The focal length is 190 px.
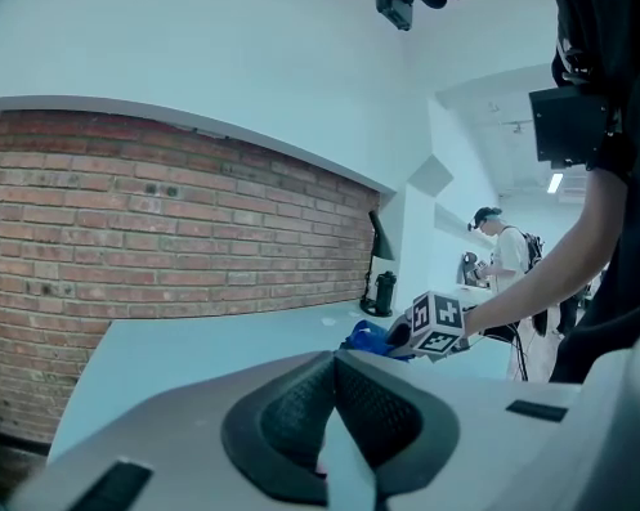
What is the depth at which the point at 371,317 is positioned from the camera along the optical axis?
0.866m

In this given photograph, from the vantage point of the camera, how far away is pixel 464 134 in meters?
2.054

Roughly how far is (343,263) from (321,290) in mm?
195

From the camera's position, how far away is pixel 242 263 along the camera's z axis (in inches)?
29.30

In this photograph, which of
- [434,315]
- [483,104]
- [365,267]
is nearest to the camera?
[434,315]

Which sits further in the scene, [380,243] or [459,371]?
[380,243]

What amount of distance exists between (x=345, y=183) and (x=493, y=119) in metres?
3.064

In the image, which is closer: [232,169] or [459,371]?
[459,371]

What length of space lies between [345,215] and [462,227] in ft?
6.367

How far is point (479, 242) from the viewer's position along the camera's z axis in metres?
2.853

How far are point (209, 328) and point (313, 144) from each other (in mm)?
777

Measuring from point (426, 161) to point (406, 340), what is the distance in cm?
101.0

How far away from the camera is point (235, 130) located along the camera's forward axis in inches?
22.15

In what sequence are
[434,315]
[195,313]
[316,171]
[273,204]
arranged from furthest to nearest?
[316,171] → [273,204] → [195,313] → [434,315]

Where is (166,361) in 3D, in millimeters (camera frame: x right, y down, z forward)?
(-381, 261, 382)

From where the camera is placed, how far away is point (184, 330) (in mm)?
548

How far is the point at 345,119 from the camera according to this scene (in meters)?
0.784

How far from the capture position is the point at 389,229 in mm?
1123

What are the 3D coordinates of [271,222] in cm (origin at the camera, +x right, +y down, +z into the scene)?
(-20.5, -13.9, 79.5)

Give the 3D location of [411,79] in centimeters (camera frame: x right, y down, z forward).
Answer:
(61.8, -123.6, 97.7)

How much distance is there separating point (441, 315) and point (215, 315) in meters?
0.748

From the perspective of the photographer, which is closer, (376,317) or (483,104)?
(376,317)

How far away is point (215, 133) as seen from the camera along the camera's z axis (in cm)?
58.3
